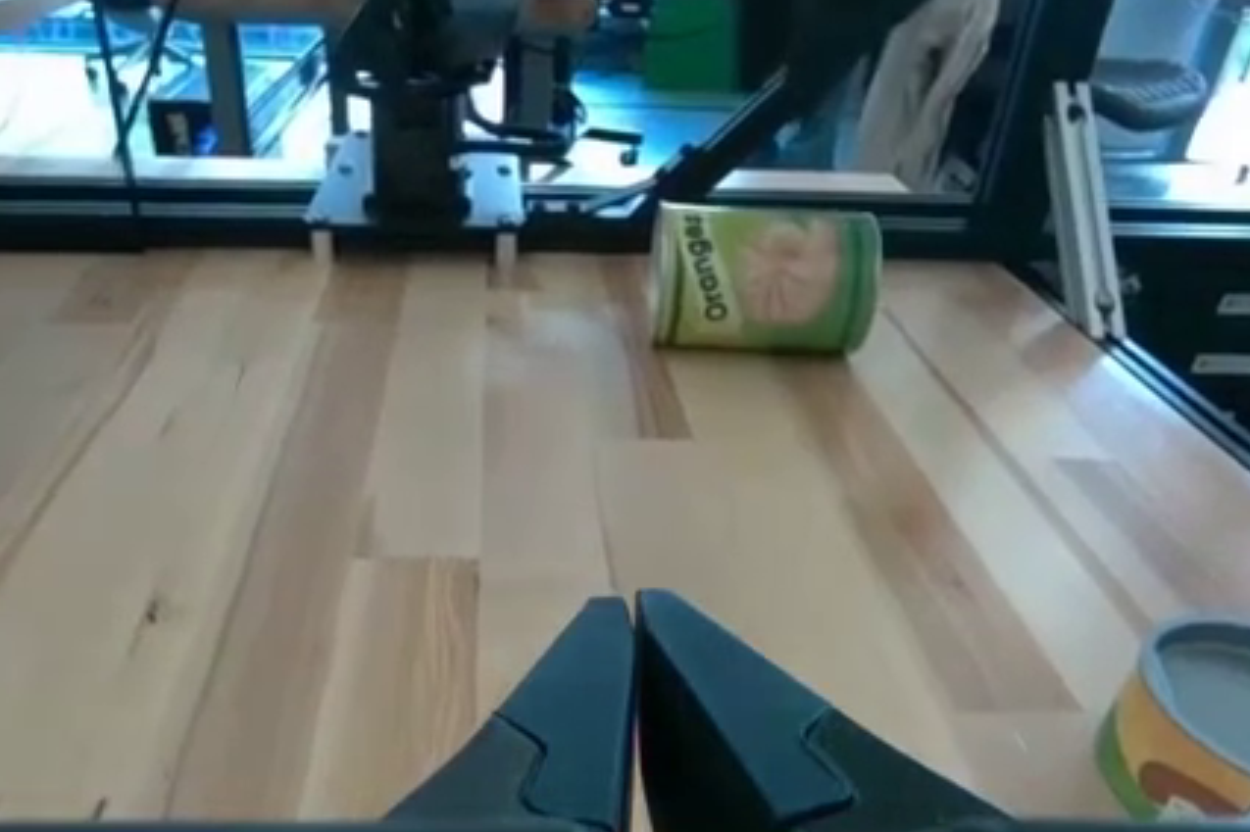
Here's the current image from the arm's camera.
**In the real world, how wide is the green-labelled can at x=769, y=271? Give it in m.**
~0.07 meters

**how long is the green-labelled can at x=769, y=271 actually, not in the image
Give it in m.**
~0.10 meters

